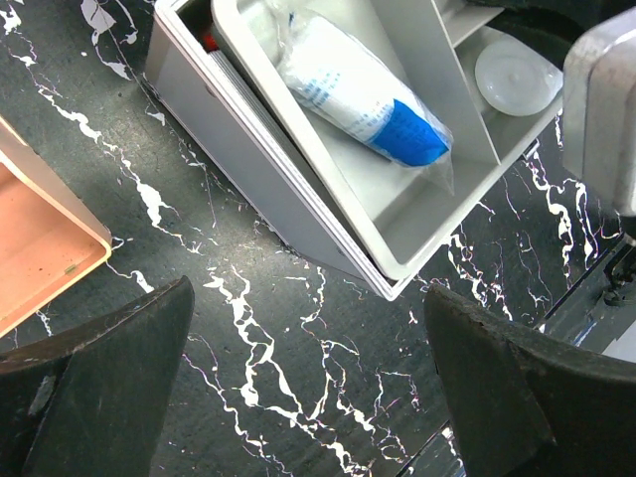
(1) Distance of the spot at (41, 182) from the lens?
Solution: approximately 16.9 centimetres
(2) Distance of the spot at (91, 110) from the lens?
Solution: approximately 22.8 centimetres
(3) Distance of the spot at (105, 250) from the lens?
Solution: approximately 21.4 centimetres
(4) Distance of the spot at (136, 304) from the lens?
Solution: approximately 11.7 centimetres
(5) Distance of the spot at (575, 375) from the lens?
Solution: approximately 6.5 centimetres
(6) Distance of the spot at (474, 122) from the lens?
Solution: approximately 20.3 centimetres
